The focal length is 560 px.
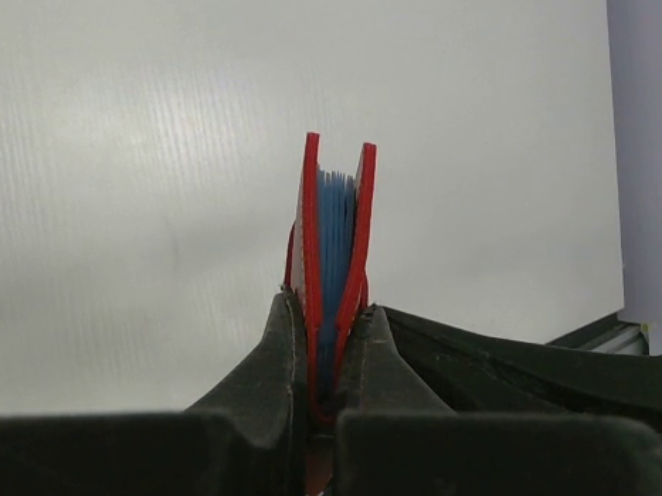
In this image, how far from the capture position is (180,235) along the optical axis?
35.7 centimetres

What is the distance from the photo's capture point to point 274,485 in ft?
0.15

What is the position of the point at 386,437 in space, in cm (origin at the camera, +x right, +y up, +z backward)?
(0.3, -1.1, -3.2)

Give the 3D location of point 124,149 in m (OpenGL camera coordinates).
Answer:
(-0.122, 0.058, -0.336)

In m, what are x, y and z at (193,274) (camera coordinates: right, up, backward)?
(-0.088, -0.017, -0.363)

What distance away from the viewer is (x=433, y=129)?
477 millimetres

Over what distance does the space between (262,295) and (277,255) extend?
3.0 centimetres

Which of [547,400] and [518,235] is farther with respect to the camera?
[518,235]

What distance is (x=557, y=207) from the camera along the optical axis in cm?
58.6

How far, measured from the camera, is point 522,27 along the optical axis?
543 millimetres

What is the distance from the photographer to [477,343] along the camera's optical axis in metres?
0.14

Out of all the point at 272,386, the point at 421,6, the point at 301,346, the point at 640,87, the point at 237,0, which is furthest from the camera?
the point at 640,87

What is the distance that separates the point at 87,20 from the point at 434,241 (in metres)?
0.31

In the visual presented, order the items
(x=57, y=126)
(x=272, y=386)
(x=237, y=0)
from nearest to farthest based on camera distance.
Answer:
(x=272, y=386)
(x=57, y=126)
(x=237, y=0)

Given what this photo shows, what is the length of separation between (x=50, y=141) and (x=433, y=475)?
13.13 inches

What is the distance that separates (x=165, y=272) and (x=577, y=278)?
0.46m

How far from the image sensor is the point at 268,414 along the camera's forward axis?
0.08 m

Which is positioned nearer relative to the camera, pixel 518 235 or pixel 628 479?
pixel 628 479

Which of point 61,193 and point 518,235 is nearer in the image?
point 61,193

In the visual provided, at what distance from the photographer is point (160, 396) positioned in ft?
1.16

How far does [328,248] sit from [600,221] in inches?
23.53

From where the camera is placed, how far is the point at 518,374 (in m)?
0.13

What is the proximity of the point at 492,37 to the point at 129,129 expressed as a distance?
0.35 meters
